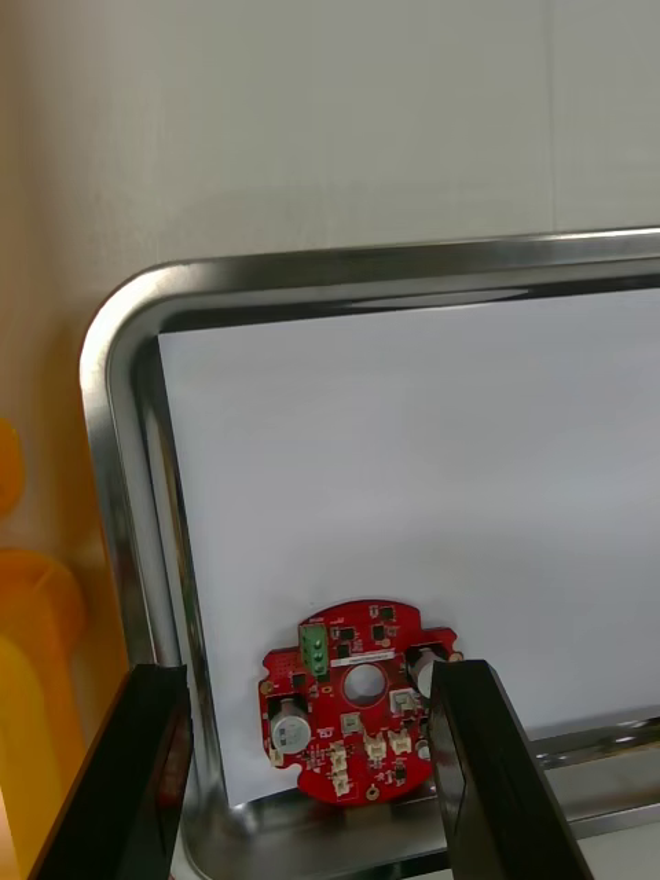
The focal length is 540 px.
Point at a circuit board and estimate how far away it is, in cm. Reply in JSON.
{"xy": [349, 701], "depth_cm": 23.4}
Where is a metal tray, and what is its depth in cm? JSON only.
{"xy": [124, 395], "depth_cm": 18.8}
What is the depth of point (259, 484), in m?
0.219
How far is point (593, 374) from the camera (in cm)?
23.3
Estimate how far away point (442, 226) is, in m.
0.215
